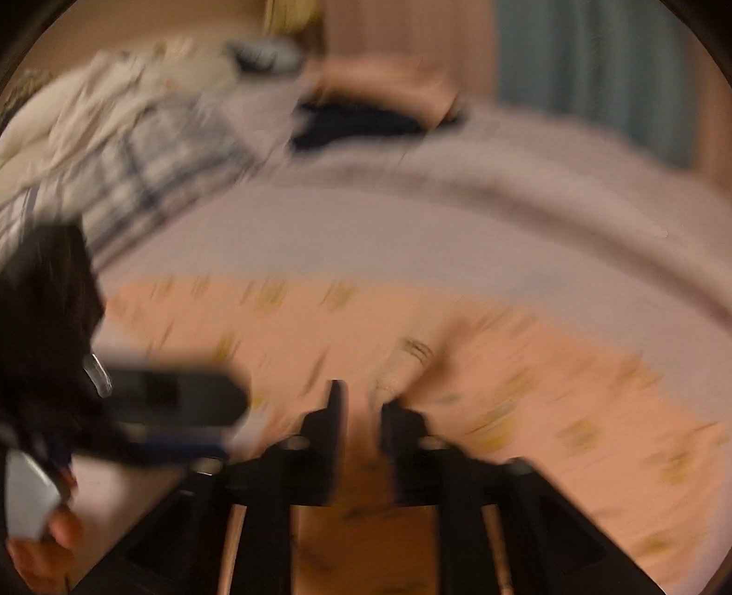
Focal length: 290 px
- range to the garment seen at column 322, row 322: 18.6 cm
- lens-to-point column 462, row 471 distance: 6.3 cm
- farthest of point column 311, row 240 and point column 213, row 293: point column 311, row 240
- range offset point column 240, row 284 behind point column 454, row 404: 8.5 cm
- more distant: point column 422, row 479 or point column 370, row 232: point column 370, row 232
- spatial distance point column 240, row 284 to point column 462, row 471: 20.7 cm
